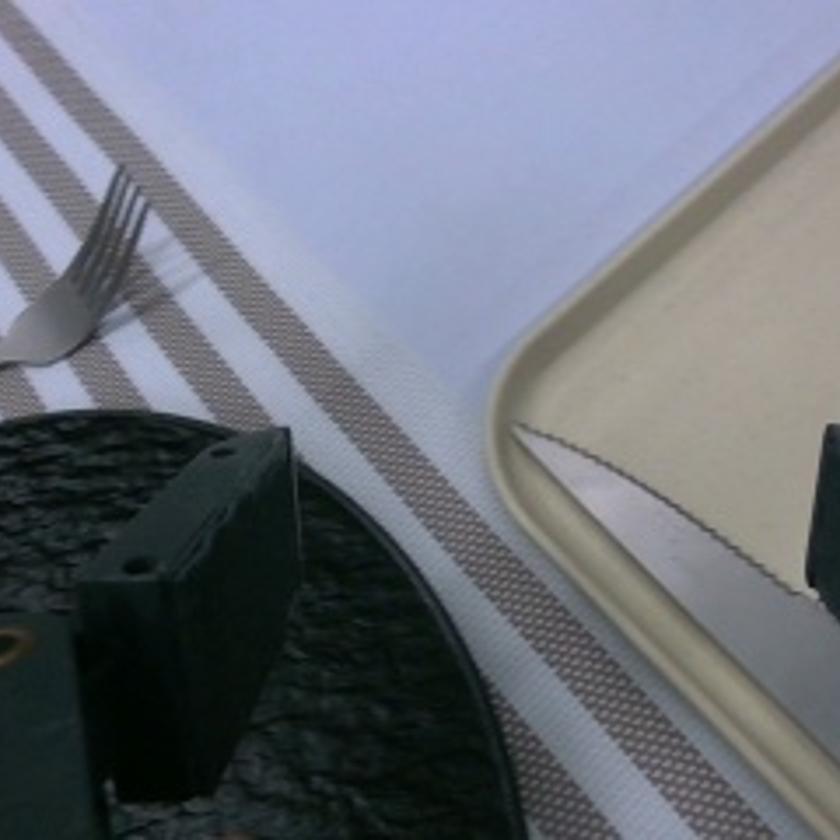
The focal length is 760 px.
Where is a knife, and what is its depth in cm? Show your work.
Position in the image: (775, 628)
Edges: (733, 655), (795, 593)
Span in pixels = √((795 − 733)² + (655 − 593)²) = 88 px
Real span ≈ 1.9 cm
Distance = focal length × real span / span in pixels = 760 × 1.9 / 88 = 16.4 cm
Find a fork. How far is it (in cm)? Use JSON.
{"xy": [54, 327], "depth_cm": 21.9}
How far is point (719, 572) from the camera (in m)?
0.17
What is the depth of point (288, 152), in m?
0.24
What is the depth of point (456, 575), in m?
0.18
